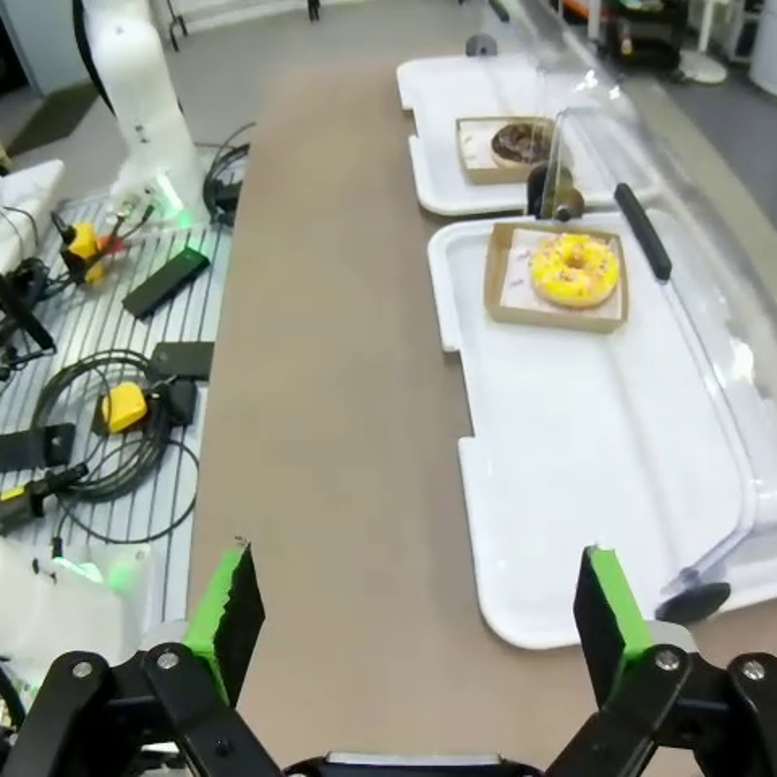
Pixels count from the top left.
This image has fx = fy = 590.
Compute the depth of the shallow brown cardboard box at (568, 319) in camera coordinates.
around 55.6 centimeters
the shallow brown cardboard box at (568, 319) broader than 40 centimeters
nope
